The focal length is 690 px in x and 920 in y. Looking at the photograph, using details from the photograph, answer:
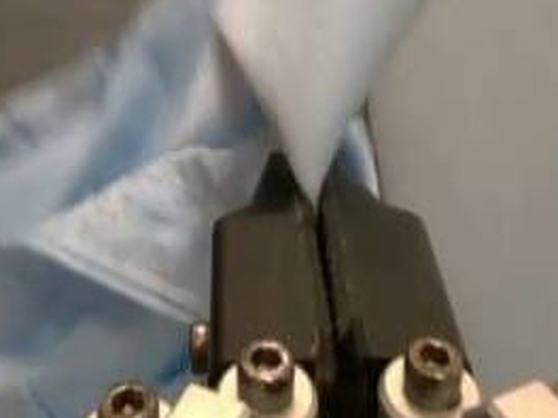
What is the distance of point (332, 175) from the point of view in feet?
0.410

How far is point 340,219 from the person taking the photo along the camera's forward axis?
0.384ft

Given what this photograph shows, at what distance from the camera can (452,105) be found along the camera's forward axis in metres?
0.838

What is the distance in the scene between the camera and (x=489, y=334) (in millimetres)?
712

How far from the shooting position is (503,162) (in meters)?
0.745

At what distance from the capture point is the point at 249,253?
0.109 meters

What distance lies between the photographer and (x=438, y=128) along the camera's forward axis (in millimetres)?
853

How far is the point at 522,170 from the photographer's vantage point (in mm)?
721

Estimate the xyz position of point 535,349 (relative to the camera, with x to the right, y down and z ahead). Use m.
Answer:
(0.239, 0.099, 0.659)

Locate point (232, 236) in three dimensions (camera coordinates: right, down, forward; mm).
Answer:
(-8, 3, 111)

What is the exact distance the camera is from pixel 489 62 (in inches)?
31.36

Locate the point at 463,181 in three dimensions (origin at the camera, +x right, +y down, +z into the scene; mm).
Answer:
(208, -23, 795)
